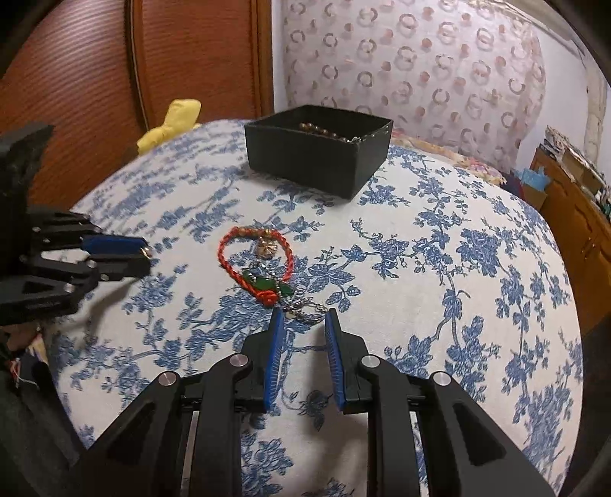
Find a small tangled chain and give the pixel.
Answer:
[306,312]

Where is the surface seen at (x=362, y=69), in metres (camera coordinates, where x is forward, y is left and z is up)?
(1.460, -0.484, 1.574)

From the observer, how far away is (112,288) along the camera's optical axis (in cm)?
14.6

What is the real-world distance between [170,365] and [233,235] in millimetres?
111

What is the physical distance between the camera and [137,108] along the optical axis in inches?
23.06

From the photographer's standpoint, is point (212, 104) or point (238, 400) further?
point (212, 104)

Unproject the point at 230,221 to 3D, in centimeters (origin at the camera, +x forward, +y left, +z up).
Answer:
(19.5, 6.4, 3.1)

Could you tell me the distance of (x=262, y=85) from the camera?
1099 millimetres

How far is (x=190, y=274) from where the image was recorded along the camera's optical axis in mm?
157

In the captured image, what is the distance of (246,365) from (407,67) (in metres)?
2.137

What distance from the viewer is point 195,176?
0.258 meters

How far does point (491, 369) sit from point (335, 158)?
8.03 inches

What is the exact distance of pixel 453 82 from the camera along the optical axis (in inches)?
46.10

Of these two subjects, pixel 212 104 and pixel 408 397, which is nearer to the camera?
pixel 408 397

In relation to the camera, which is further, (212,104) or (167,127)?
(212,104)

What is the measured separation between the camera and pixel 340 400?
66 millimetres

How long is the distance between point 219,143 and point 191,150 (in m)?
0.049

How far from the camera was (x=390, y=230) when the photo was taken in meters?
0.188
